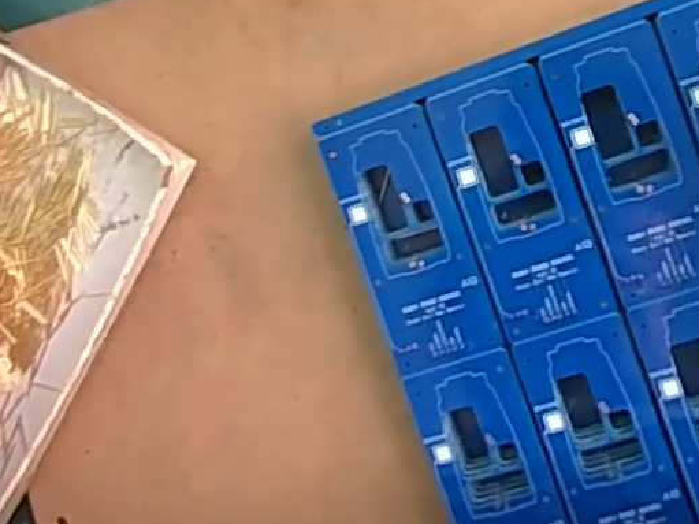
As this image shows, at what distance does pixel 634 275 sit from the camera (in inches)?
10.56

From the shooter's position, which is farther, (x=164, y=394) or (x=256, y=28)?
(x=164, y=394)

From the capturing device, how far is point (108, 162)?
319 mm

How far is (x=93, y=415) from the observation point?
34.4 centimetres

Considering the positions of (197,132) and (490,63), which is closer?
(490,63)

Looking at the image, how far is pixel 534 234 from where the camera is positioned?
0.274 m

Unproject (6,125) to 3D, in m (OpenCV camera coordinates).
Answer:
(-0.135, -0.056, 0.327)

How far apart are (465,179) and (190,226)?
113mm

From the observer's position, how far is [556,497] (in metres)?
0.290

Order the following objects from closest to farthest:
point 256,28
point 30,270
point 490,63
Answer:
point 490,63 < point 256,28 < point 30,270

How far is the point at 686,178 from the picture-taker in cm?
25.9

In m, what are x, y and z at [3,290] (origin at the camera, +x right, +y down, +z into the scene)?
(-0.138, 0.009, 0.339)

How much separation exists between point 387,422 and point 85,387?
0.403ft

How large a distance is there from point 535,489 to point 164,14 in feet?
0.725

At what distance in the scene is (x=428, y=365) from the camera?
0.954ft

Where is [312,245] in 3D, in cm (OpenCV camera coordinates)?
(-1.3, -0.8, 31.3)

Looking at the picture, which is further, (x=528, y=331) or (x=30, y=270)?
(x=30, y=270)

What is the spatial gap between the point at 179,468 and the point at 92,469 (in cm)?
3.9

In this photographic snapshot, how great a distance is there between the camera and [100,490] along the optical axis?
351 millimetres

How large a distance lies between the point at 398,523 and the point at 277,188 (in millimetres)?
137

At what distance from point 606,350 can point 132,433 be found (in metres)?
0.189

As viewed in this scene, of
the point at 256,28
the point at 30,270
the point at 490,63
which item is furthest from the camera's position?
the point at 30,270

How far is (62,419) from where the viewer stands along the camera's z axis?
34.6cm
